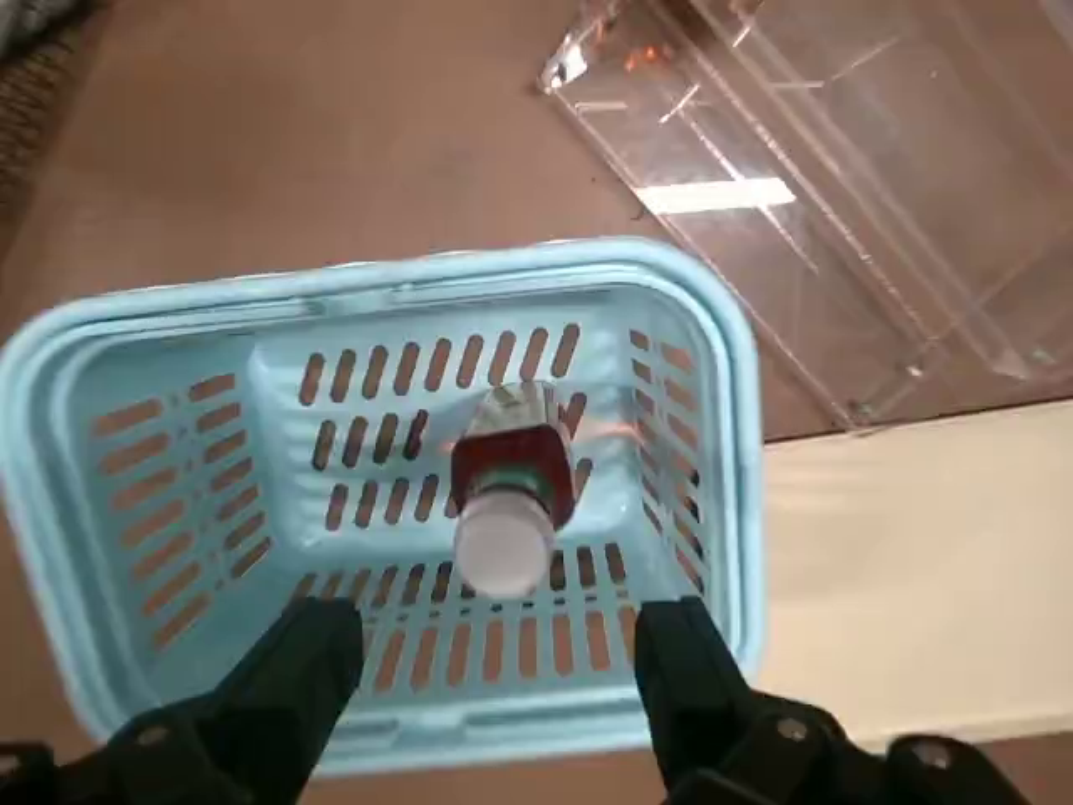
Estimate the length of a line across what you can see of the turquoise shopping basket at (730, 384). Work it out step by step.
True size ≈ 32.2 cm
Edge pixels: (20, 553), (762, 478)
Size in pixels = √((762 − 20)² + (553 − 478)²) = 746 px
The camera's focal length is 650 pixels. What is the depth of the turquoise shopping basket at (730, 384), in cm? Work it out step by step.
Distance from the camera = focal length × true size / size in pixels = 650 × 32.2 / 746 = 28.1 cm
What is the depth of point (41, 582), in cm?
28.2
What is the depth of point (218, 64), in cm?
40.2
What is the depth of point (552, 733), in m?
0.31
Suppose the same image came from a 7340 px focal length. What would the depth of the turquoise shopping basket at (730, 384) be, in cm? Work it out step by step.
Distance from the camera = focal length × true size / size in pixels = 7340 × 32.2 / 746 = 316.8 cm
